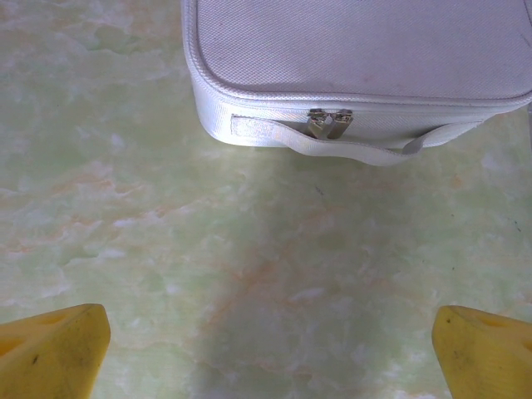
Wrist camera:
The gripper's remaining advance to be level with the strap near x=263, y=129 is 16.7 centimeters.
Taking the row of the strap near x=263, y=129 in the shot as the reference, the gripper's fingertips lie below it.
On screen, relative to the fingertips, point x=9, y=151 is higher.
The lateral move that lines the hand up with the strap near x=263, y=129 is 0.7 centimeters left.
